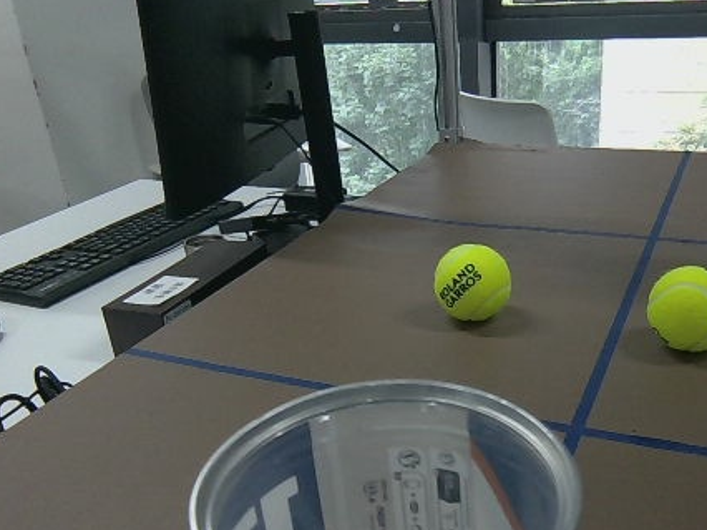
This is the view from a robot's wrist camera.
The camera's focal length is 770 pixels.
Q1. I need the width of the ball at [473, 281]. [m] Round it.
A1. Around 0.07 metres

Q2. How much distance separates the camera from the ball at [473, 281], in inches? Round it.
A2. Around 26 inches

